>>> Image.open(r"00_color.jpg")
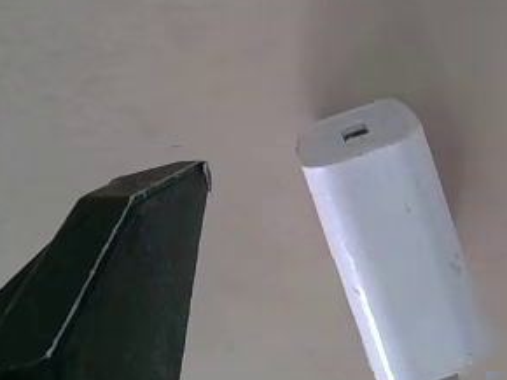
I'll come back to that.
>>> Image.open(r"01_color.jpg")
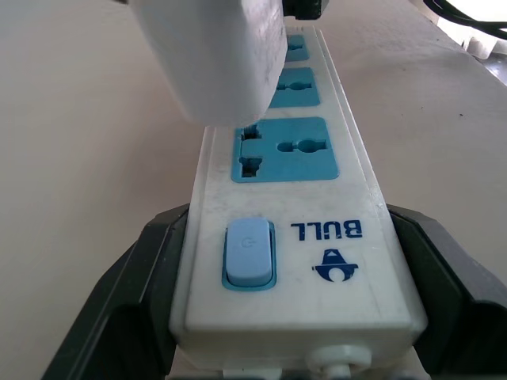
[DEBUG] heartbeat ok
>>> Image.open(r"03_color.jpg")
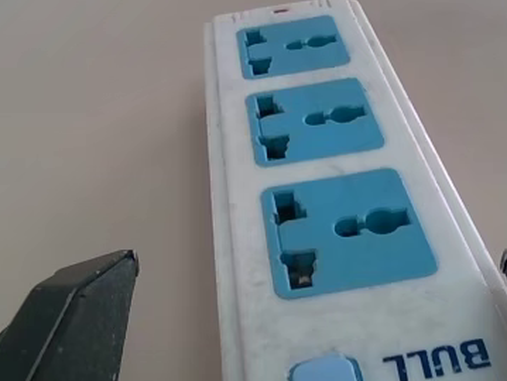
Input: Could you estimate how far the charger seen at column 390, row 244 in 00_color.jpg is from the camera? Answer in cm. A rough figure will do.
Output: 13 cm
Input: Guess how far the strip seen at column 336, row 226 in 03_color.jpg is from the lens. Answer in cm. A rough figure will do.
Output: 12 cm
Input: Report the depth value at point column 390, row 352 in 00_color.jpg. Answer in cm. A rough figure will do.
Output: 14 cm
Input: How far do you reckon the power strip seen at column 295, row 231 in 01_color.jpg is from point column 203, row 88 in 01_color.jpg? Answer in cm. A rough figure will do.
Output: 4 cm
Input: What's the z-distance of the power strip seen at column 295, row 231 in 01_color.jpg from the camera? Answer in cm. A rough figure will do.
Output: 8 cm
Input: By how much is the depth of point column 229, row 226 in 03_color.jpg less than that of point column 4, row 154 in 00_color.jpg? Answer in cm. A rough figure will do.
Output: 4 cm
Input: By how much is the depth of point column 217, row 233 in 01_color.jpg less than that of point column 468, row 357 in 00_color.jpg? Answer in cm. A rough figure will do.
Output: 6 cm
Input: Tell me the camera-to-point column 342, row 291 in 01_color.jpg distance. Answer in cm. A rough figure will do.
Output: 7 cm
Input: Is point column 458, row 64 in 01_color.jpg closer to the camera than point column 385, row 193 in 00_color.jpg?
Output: no
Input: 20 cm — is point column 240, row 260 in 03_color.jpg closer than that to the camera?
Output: yes
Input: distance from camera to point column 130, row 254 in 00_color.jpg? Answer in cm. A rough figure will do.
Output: 8 cm
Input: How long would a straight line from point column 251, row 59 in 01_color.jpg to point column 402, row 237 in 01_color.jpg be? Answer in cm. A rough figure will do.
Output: 6 cm
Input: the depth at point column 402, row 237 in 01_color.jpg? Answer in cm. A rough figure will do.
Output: 8 cm
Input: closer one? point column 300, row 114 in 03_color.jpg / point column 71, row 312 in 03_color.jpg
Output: point column 71, row 312 in 03_color.jpg
